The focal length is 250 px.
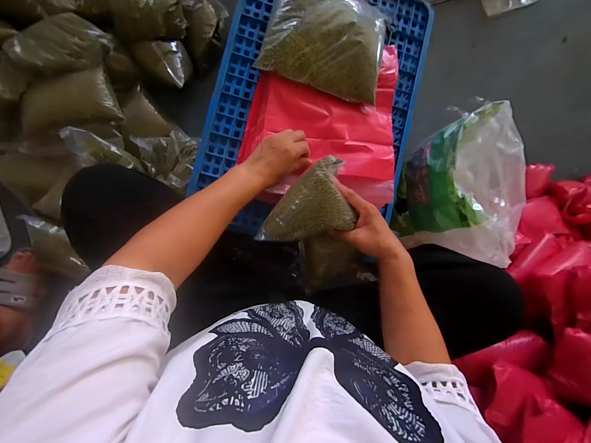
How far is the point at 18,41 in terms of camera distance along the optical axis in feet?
1.872

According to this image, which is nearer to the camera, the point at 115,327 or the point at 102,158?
the point at 115,327

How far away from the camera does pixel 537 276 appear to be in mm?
629

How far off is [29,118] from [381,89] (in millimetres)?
807

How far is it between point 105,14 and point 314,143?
0.674 meters

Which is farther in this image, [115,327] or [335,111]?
[335,111]

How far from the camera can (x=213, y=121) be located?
0.482m

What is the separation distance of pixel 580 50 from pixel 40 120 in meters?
2.006

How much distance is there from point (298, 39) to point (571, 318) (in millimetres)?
870

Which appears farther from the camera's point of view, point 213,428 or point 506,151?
point 506,151

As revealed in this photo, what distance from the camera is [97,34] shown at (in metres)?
0.602

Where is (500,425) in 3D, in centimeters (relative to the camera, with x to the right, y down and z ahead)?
(43.9, 43.7, 54.4)

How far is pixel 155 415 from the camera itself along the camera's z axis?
17.3cm

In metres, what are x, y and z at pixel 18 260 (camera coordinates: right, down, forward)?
(-0.716, 0.102, 0.658)

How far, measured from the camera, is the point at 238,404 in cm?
19.5

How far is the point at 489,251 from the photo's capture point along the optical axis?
51.6 centimetres

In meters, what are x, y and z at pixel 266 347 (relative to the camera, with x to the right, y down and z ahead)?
(-0.031, 0.133, 0.269)

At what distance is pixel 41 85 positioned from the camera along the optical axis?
0.610 meters

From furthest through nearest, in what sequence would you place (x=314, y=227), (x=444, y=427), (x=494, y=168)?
(x=494, y=168) → (x=314, y=227) → (x=444, y=427)

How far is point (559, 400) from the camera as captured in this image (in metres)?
0.579

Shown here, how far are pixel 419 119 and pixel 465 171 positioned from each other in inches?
19.97

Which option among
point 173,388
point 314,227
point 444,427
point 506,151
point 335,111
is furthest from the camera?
point 506,151

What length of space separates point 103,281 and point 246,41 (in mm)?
485
